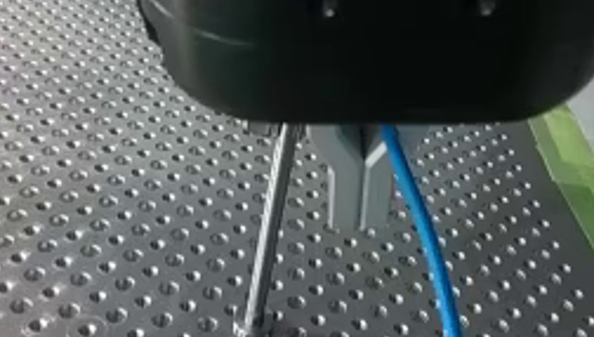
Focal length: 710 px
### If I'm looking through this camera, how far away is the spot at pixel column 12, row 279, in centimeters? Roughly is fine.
The spot at pixel column 12, row 279 sits about 32cm away.

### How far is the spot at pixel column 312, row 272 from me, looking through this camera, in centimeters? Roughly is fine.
Close to 36cm.

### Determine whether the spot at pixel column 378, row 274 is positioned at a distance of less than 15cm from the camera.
No.

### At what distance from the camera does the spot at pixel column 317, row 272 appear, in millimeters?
Maybe 357mm.

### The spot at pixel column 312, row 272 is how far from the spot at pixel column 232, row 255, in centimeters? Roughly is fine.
~4cm

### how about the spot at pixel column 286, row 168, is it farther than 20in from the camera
No.

